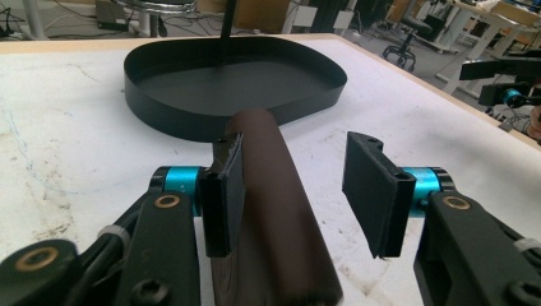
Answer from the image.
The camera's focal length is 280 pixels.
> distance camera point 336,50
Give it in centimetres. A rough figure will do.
58 cm
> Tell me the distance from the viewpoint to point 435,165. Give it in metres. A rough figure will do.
0.33 m
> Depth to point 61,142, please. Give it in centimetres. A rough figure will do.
21 cm
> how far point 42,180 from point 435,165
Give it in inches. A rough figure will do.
15 in
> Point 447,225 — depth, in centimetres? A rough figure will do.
6 cm
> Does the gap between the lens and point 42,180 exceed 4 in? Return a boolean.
true
